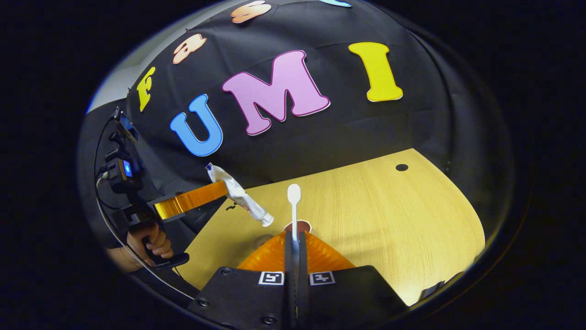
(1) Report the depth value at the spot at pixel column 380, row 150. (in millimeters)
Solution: 595
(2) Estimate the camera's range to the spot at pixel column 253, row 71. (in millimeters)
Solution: 429
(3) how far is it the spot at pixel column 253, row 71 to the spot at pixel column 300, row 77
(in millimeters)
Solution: 183
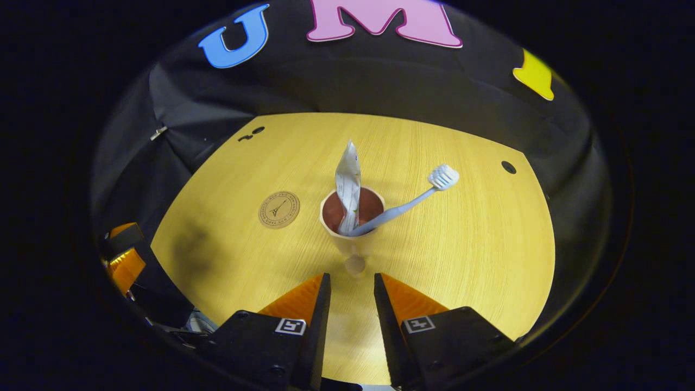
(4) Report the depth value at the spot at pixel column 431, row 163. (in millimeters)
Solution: 355
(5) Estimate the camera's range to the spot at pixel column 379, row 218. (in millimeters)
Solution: 161
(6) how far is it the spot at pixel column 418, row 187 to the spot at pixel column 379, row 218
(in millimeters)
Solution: 197
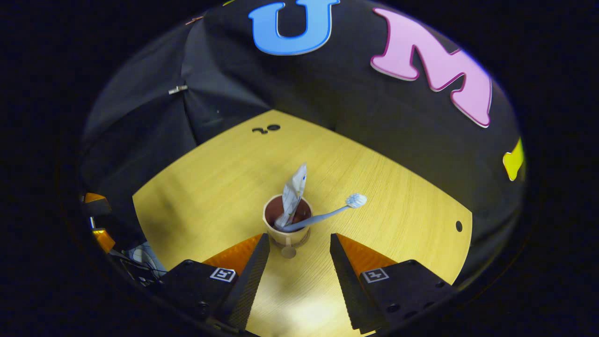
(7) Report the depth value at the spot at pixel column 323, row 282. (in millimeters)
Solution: 221
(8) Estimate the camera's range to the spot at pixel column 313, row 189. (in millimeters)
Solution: 384
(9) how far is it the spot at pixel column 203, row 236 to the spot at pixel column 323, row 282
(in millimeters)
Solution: 288
